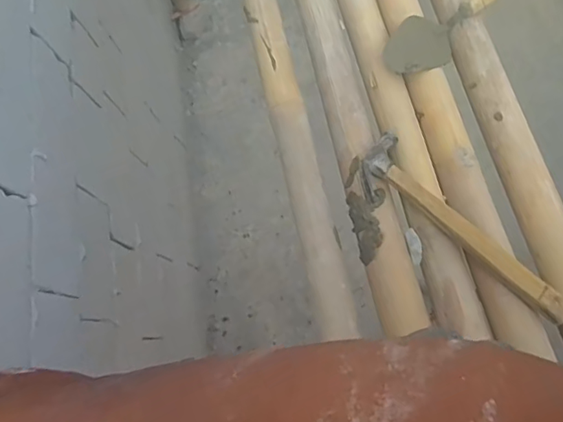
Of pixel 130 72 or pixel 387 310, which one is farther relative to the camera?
pixel 130 72

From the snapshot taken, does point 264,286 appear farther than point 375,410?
Yes

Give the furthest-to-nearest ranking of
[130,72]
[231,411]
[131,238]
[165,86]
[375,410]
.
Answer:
[165,86] → [130,72] → [131,238] → [231,411] → [375,410]

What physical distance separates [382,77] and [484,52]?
16.3cm

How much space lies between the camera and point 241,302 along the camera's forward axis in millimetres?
2501

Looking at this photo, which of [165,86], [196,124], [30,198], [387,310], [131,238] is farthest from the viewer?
[196,124]

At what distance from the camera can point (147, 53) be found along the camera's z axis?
217.7 centimetres

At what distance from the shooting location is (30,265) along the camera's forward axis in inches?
40.66

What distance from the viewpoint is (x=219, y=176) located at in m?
2.53

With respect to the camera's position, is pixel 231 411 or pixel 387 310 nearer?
pixel 231 411

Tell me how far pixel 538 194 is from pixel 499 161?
71mm

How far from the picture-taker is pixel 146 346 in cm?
165.6

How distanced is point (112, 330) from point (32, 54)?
2.325 ft

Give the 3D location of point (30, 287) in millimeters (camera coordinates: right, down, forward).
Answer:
(-468, 136, 1027)

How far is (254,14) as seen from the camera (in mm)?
767

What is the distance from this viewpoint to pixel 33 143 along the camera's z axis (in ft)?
3.61

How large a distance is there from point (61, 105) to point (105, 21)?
1.940 feet

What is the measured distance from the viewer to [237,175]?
2.58 m

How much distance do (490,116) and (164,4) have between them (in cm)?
238.9

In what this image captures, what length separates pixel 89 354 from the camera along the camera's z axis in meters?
1.26

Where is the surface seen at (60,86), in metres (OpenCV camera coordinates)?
(-0.547, -0.318, 1.284)

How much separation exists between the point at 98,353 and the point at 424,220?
37.32 inches

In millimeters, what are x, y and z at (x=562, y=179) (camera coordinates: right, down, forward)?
(1384, -156, 2358)
